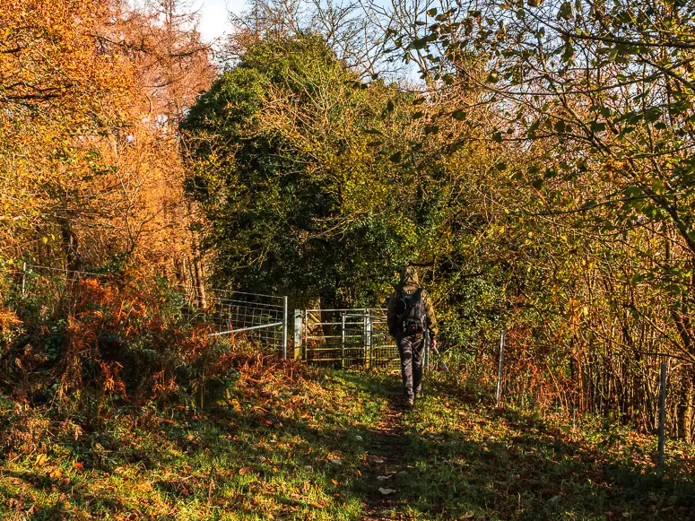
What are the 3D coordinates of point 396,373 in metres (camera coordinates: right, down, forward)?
(1.09, 2.49, 13.44)

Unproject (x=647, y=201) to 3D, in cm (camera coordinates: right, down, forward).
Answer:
(229, -45, 462)

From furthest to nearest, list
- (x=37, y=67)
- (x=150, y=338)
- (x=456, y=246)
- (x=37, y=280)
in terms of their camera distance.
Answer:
1. (x=456, y=246)
2. (x=37, y=67)
3. (x=37, y=280)
4. (x=150, y=338)

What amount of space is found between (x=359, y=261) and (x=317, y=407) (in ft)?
22.4

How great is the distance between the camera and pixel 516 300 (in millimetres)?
13382

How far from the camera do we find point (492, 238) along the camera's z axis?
30.4 feet

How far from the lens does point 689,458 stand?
6.84 meters

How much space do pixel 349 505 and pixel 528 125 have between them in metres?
3.86

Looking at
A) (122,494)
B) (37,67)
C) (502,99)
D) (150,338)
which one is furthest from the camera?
(37,67)

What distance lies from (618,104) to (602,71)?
51cm

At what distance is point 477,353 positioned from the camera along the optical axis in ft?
47.0

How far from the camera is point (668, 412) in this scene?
9.17 metres

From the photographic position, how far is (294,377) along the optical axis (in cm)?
1065

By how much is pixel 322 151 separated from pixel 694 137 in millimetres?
10848

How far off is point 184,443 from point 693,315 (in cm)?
569

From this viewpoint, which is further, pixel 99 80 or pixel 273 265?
pixel 273 265

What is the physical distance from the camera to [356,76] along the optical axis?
1214cm

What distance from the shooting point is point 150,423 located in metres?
7.07

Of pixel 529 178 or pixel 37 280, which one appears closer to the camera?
pixel 529 178

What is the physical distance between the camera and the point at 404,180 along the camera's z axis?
1359 cm

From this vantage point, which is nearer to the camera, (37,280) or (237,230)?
(37,280)

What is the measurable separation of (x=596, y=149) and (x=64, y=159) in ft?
32.1

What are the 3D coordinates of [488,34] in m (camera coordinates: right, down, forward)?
(1.12, -1.80, 4.83)
